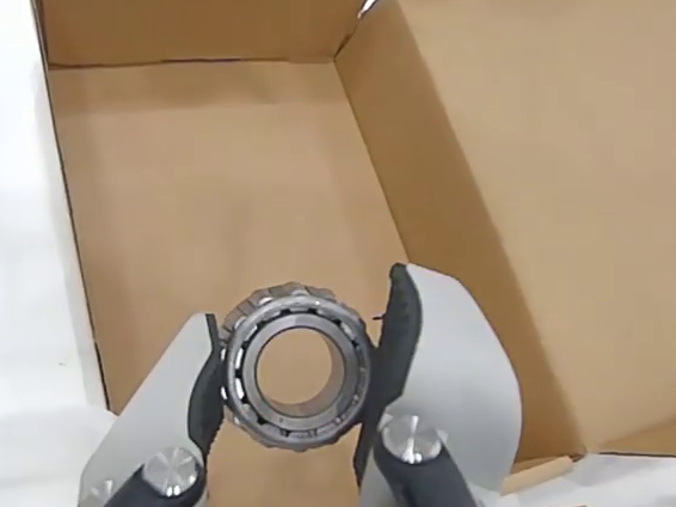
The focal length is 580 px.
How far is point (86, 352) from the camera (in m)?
0.30
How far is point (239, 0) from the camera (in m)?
0.34
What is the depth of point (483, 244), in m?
0.31
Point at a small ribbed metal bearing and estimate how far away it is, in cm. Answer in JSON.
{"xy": [276, 311], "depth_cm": 12.2}
